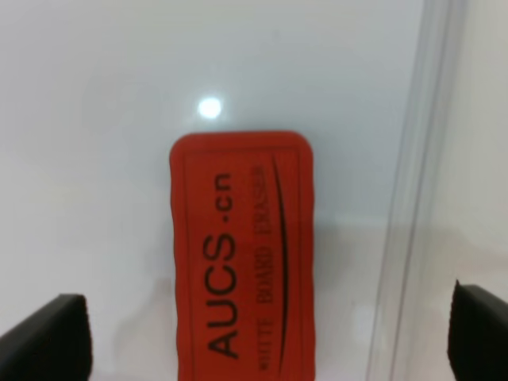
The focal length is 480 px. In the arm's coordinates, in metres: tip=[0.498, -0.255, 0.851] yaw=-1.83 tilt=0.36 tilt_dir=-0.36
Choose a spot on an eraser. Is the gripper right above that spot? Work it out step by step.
Eraser: at (242, 190)
Where the gripper would land: (247, 255)
Gap right in the picture ≈ -0.002 m
Gap up in the picture ≈ 0.027 m
Picture right, in the arm's axes = (cos(yaw), sin(yaw)) = (cos(-1.83), sin(-1.83)) = (-0.256, -0.967)
Picture up, in the arm's axes = (-sin(yaw), cos(yaw)) = (0.967, -0.256)
Move = gap right × picture right + gap up × picture up = -0.002 × (-0.256, -0.967) + 0.027 × (0.967, -0.256) = (0.027, -0.005) m
New position = tip + move = (0.498, -0.255) + (0.027, -0.005) = (0.525, -0.260) m
Length of the move = √(0.027² + (-0.005)²) = 0.027 m
Lined up (within 0.02 m)? 0.027 ≥ 0.02, so no
